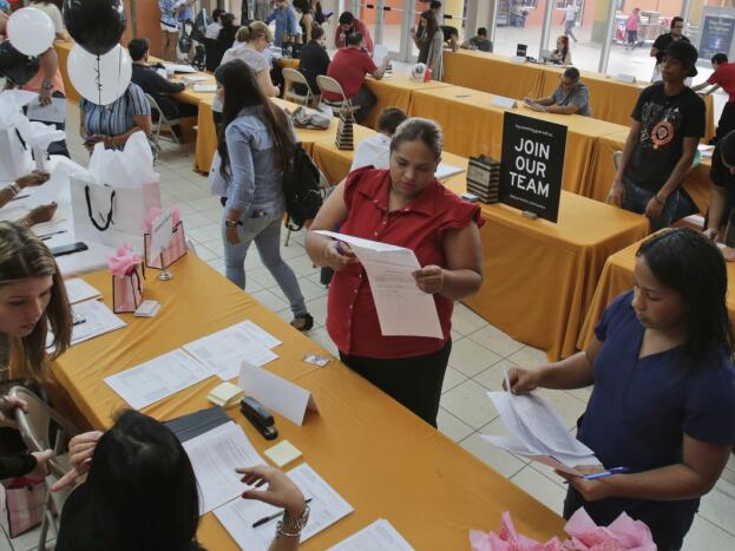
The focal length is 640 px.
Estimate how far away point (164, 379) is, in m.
2.082
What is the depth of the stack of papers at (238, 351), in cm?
226.8
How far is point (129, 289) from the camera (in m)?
2.436
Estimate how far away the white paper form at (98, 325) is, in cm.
236.5
